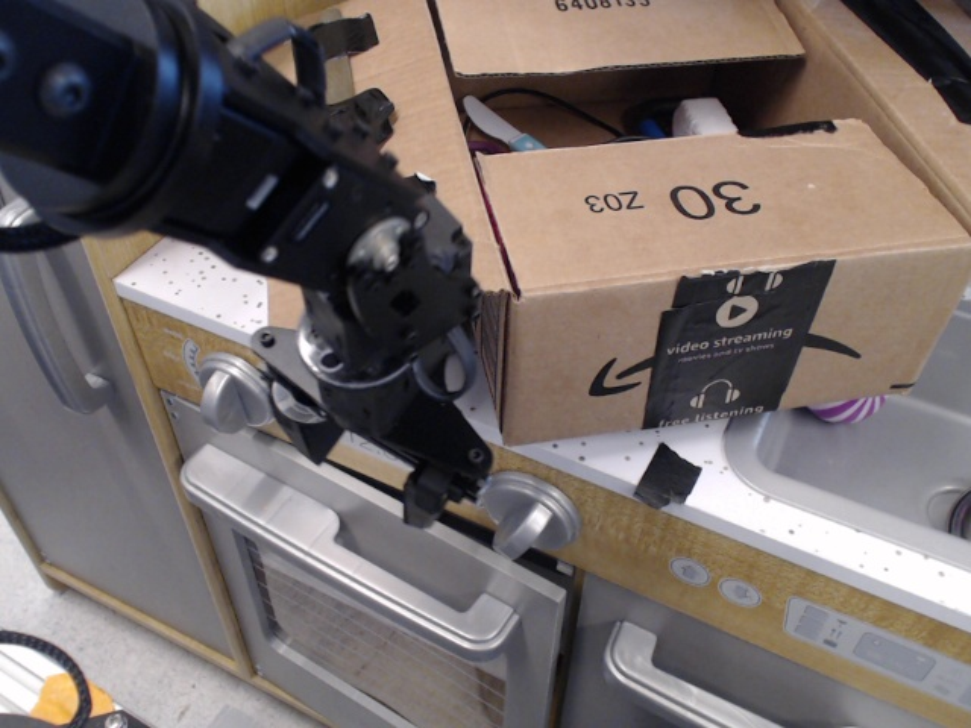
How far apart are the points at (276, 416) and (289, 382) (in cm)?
1.9
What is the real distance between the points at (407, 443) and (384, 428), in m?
0.011
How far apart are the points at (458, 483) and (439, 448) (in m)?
0.020
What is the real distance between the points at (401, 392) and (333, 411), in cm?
3.1
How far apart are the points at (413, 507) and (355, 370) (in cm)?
9.1
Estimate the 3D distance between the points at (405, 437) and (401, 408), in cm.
1.0
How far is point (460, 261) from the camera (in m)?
0.269
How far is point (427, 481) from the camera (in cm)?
33.4
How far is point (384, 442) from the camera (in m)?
0.325
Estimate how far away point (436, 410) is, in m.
0.332
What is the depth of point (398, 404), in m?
0.319
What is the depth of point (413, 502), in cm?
34.8
